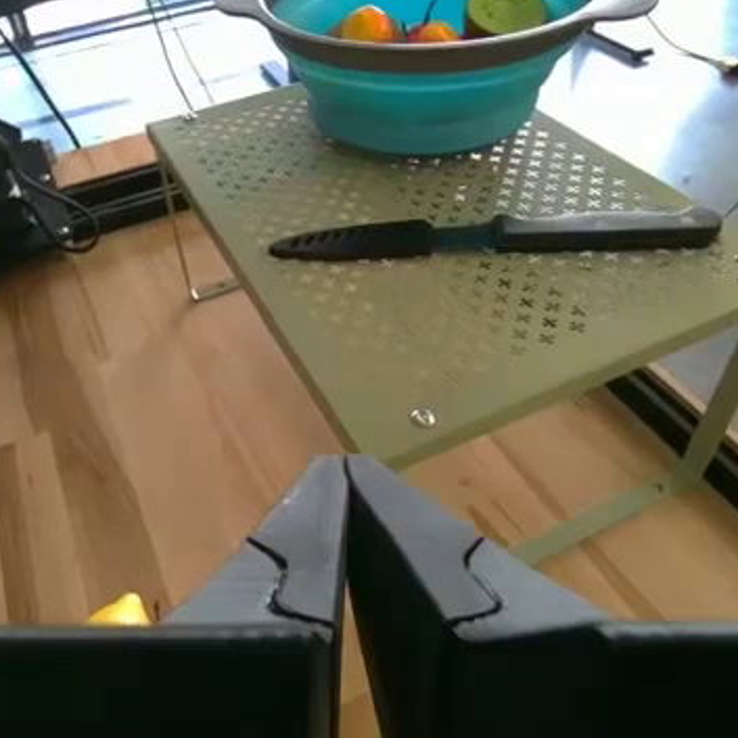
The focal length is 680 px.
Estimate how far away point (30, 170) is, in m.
0.676
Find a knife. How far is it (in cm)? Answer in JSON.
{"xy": [588, 233], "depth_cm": 32.6}
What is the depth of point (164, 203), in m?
0.659
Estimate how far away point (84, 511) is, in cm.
42.4
